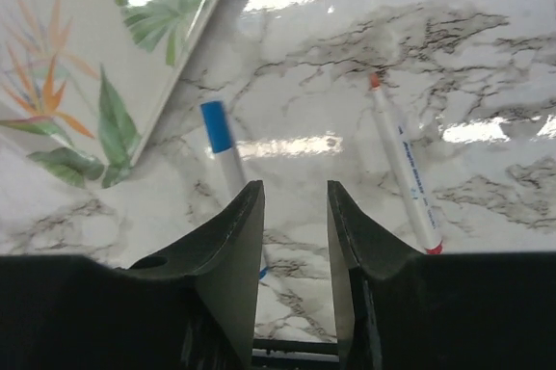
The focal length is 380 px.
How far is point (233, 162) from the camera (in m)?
0.24
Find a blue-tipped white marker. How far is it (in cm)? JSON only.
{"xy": [213, 110], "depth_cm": 22.7}
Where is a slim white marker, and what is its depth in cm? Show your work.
Position in the image: (397, 147)
Endpoints: (392, 168), (415, 160)
Apparent span = √((415 - 392)² + (168 - 160)²) = 24 px
Real span ≈ 1.4 cm
Depth = focal length × real span / apparent span = 380 × 1.4 / 24 = 22.2 cm
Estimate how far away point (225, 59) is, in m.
0.22
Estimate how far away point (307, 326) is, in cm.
26.8
